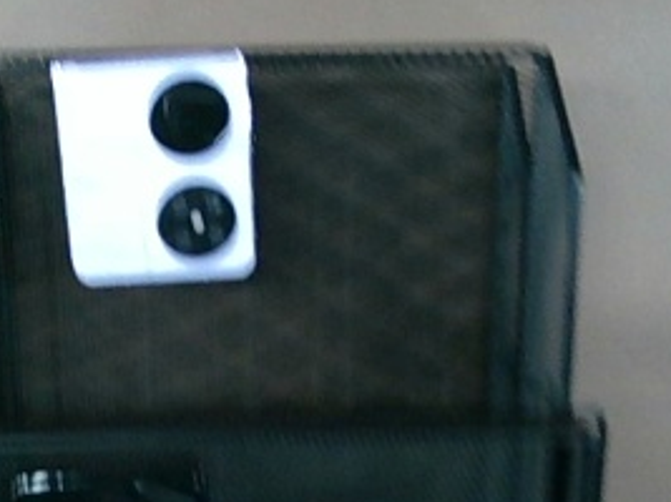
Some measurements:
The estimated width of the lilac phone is 74 millimeters.
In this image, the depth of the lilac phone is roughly 374 millimeters.
